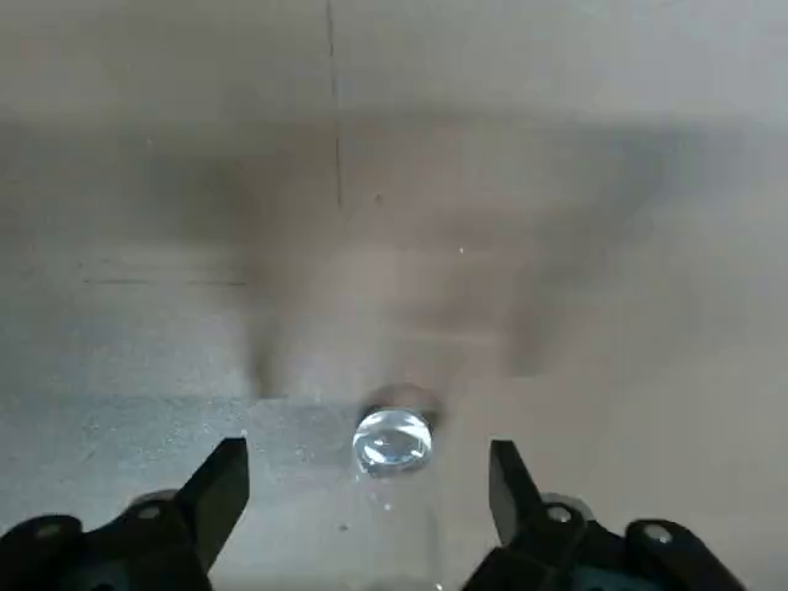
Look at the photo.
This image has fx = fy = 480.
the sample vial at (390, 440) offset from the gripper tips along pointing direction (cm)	1.2
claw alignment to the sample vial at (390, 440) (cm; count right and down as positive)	(0.6, -0.1)
